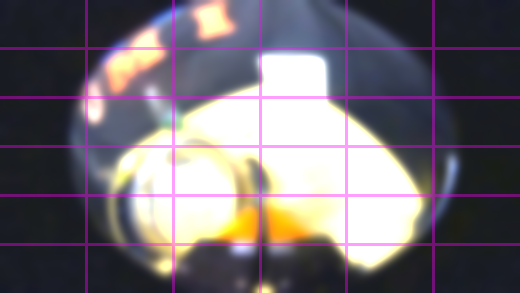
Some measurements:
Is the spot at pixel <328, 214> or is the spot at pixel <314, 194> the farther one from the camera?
The spot at pixel <314, 194>.
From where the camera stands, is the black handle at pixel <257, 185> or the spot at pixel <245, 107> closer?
The black handle at pixel <257, 185>.
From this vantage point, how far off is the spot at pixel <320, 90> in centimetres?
21.7 cm.
